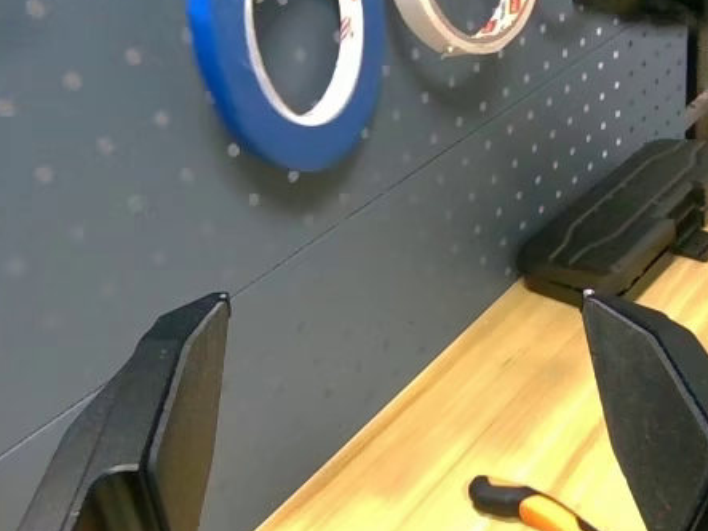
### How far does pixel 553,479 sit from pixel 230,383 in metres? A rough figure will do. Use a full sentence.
Between pixel 230,383 and pixel 553,479, the distance is 0.17 metres.

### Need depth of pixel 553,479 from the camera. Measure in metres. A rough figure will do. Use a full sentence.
Measured from the camera, pixel 553,479 is 0.32 metres away.

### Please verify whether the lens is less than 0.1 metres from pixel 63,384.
no

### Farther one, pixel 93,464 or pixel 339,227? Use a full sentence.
Of pixel 93,464 and pixel 339,227, the one sitting further away is pixel 339,227.

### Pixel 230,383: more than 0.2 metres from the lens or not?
yes

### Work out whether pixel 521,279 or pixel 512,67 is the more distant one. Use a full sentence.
Of pixel 521,279 and pixel 512,67, the more remote from the camera is pixel 521,279.

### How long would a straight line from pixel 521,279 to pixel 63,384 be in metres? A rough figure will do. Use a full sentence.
The segment joining pixel 521,279 and pixel 63,384 has a length of 0.33 metres.

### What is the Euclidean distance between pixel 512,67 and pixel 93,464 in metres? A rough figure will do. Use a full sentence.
The actual distance between pixel 512,67 and pixel 93,464 is close to 0.38 metres.

